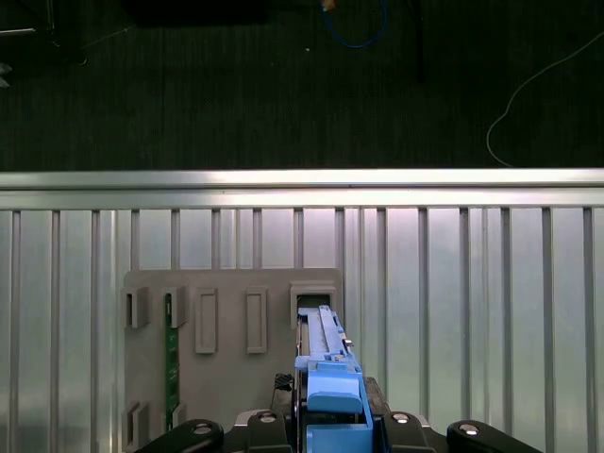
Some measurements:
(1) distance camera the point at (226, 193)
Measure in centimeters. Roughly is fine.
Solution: 36 cm
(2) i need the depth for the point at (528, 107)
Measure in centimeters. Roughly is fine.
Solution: 113 cm
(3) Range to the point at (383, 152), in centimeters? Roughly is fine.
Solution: 113 cm
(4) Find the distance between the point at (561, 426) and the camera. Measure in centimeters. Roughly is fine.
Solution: 35 cm
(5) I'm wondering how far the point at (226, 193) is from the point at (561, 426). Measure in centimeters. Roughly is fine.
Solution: 39 cm
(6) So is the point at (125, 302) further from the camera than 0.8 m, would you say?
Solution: no
